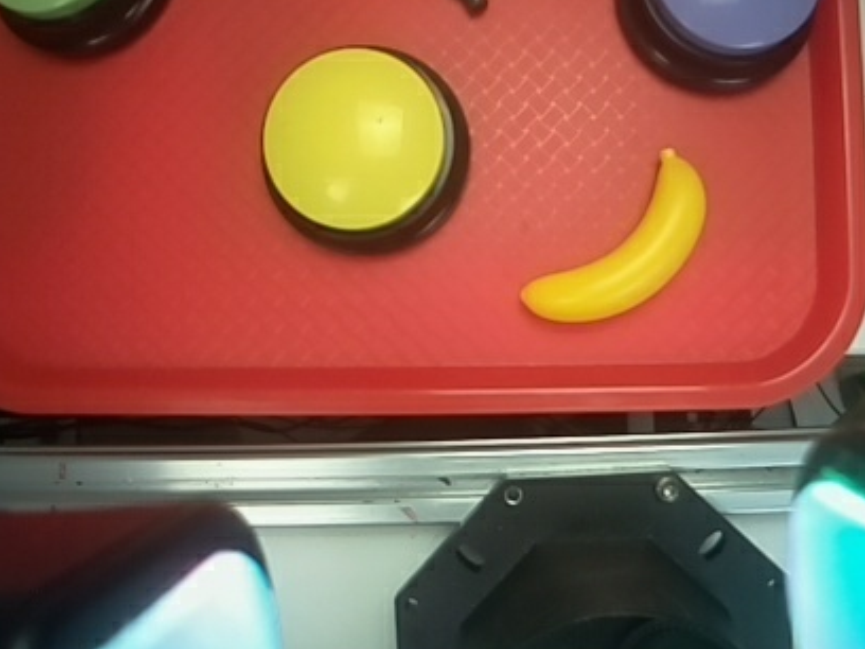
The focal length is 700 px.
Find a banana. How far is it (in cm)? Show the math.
Pixel: (615, 283)
Opposite edges: (559, 321), (701, 181)
Apparent span = √((701 - 559)² + (321 - 181)²) = 199 px
Actual span ≈ 8.1 cm
Distance from the camera = focal length × actual span / apparent span = 700 × 8.1 / 199 = 28.5 cm
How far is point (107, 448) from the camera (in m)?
0.286
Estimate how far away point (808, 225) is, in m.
0.302
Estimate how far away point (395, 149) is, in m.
0.265
